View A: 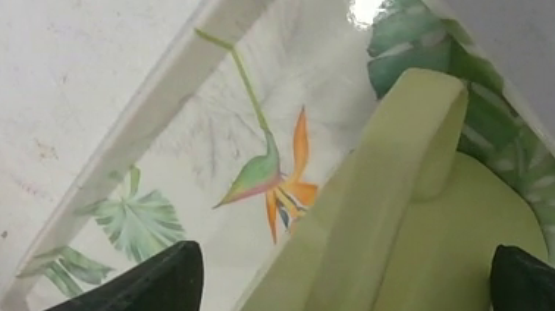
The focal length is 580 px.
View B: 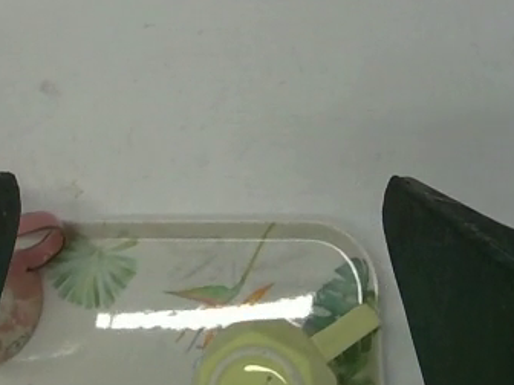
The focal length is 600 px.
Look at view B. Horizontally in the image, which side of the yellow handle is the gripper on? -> left
